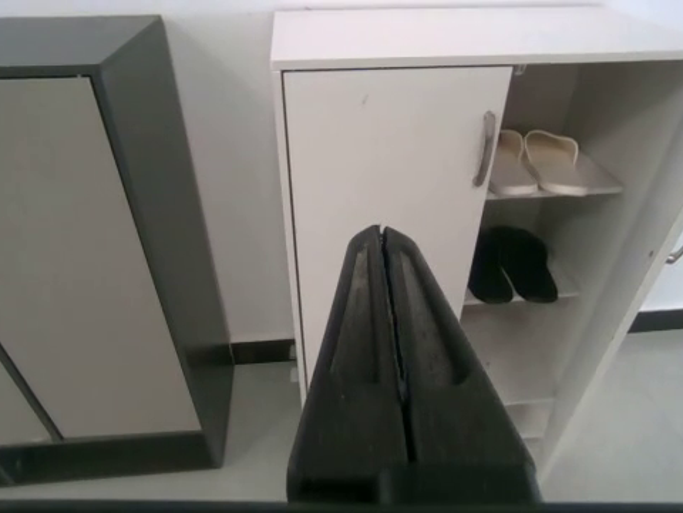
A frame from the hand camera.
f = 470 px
depth to pixel (305, 53): 55.5 centimeters.
estimated depth of pixel (285, 291): 113.4 centimeters.
pixel (29, 338)-pixel (575, 372) closer to camera: Pixel (29, 338).
